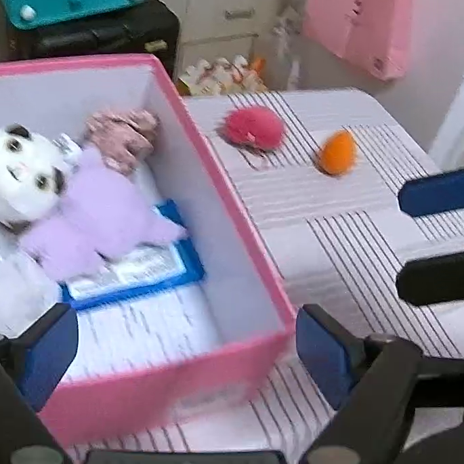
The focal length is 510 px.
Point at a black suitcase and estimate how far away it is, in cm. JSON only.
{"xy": [103, 32], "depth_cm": 97.3}
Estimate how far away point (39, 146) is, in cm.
34.8
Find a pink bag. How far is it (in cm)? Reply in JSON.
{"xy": [360, 11], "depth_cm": 109.7}
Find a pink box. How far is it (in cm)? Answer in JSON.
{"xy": [103, 391], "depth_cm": 23.0}
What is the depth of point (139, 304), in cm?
37.9
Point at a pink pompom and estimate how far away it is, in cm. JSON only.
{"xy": [252, 127], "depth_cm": 52.0}
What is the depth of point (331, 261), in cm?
44.2
